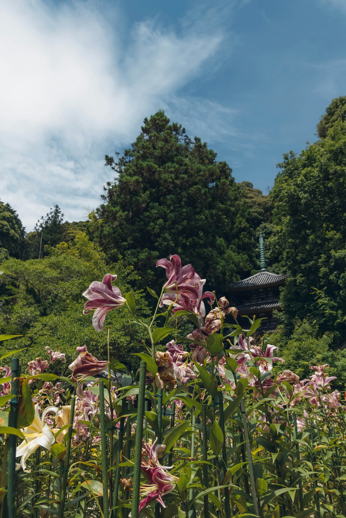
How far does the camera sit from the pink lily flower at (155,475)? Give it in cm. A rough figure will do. Around 122 centimeters.
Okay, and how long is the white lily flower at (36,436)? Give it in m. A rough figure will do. My estimate is 0.21 meters.
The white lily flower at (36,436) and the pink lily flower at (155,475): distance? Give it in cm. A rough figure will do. The distance is about 38 centimeters.
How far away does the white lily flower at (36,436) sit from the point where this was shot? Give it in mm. Maybe 1212 millimeters.
